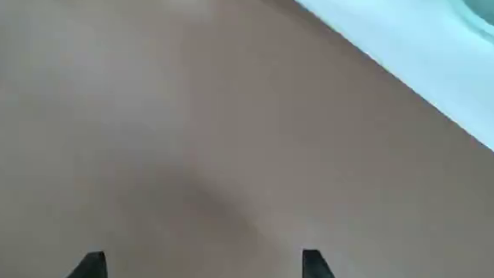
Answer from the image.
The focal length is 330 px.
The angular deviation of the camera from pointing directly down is 16°.
